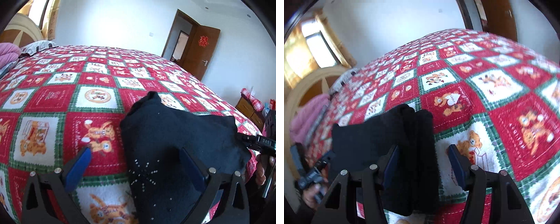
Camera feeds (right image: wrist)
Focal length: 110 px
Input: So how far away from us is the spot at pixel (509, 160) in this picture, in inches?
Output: It's roughly 3.0in from the lens.
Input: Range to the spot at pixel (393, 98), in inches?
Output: I'd estimate 10.4in.
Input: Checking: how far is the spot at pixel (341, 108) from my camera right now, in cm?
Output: 45.7cm from the camera.
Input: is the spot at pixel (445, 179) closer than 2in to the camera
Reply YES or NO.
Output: NO
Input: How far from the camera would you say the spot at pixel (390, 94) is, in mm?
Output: Depth: 293mm.
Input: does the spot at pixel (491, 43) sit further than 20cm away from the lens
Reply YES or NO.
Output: YES
